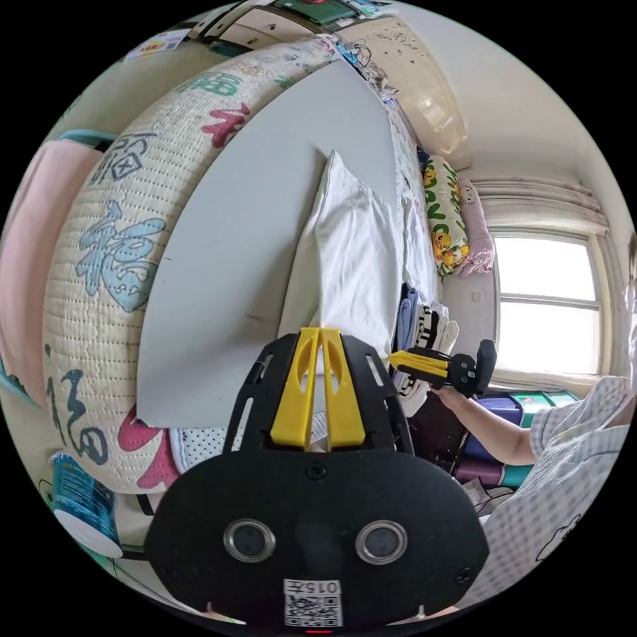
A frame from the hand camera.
farthest of pixel (434, 200) and pixel (227, 243)	Pixel (434, 200)
farthest of pixel (405, 271) and pixel (366, 458)	Pixel (405, 271)
farthest of pixel (155, 328) and pixel (241, 181)	Pixel (241, 181)
